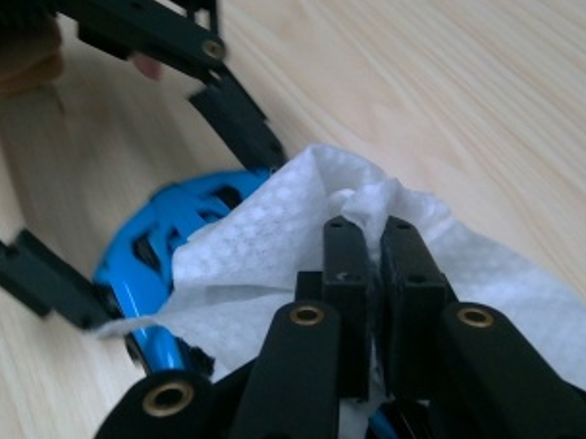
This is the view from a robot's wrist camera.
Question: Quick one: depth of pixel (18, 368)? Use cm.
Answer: 13.9 cm

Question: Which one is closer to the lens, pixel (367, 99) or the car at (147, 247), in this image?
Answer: the car at (147, 247)

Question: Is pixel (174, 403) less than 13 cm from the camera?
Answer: yes

